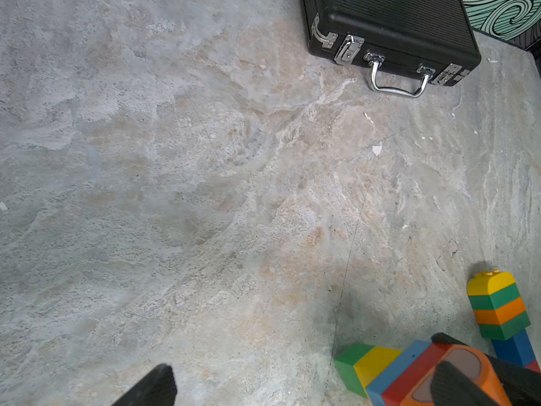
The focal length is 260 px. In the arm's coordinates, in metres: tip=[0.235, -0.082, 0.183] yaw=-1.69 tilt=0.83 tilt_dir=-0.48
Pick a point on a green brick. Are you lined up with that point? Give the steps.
Green brick: pixel (497, 332)
Spot straight below the gripper: (238, 333)
Gap right in the picture ≈ 0.340 m
Gap up in the picture ≈ -0.010 m
Picture right, in the arm's axes = (cos(yaw), sin(yaw)) = (cos(-1.69), sin(-1.69)) = (-0.119, -0.993)
Picture up, in the arm's axes = (-sin(yaw), cos(yaw)) = (0.993, -0.119)
Move = gap right × picture right + gap up × picture up = 0.340 × (-0.119, -0.993) + (-0.010) × (0.993, -0.119) = (-0.050, -0.336) m
Goal = tip + move = (0.235, -0.082) + (-0.050, -0.336) = (0.185, -0.418) m
Length of the move = √((-0.050)² + (-0.336)²) = 0.340 m
Lined up (within 0.02 m)? 0.340 ≥ 0.02, so no
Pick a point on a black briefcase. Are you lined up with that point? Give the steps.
Black briefcase: pixel (396, 30)
Spot straight below the gripper: (238, 333)
Gap right in the picture ≈ 0.184 m
Gap up in the picture ≈ 0.369 m
Picture right, in the arm's axes = (cos(yaw), sin(yaw)) = (cos(-1.69), sin(-1.69)) = (-0.119, -0.993)
Picture up, in the arm's axes = (-sin(yaw), cos(yaw)) = (0.993, -0.119)
Move = gap right × picture right + gap up × picture up = 0.184 × (-0.119, -0.993) + 0.369 × (0.993, -0.119) = (0.345, -0.227) m
Goal = tip + move = (0.235, -0.082) + (0.345, -0.227) = (0.580, -0.309) m
Length of the move = √(0.345² + (-0.227)²) = 0.413 m
Lined up (within 0.02 m)? 0.413 ≥ 0.02, so no
